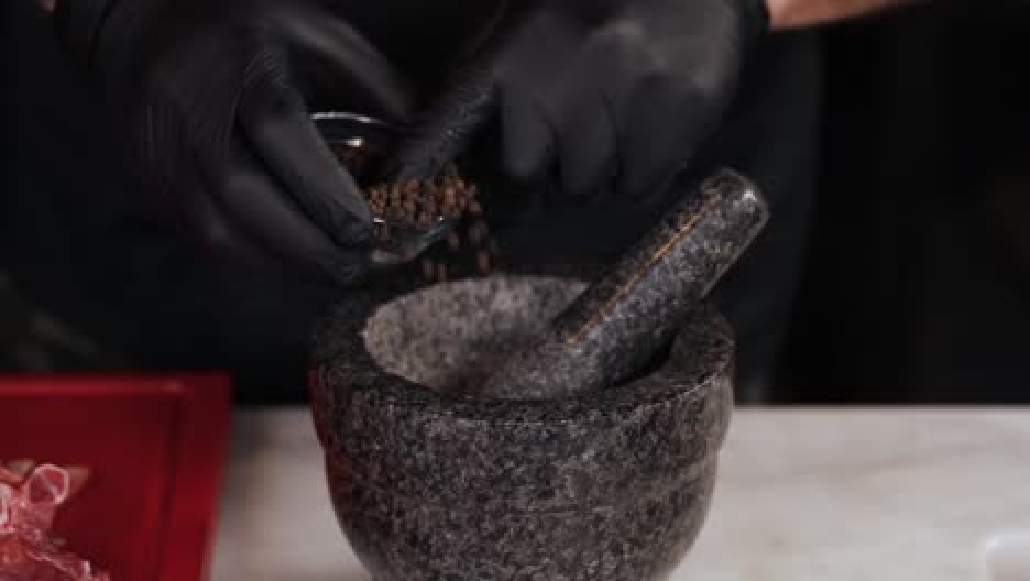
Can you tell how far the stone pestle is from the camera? About 97.1 centimeters
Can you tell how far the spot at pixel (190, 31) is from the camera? About 101.3 centimeters
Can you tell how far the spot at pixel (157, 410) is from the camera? About 111.3 centimeters
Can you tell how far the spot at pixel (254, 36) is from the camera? About 100.4 centimeters
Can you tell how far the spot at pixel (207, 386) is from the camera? About 111.9 centimeters
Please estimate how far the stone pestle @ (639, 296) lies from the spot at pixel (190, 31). About 19.2 centimeters
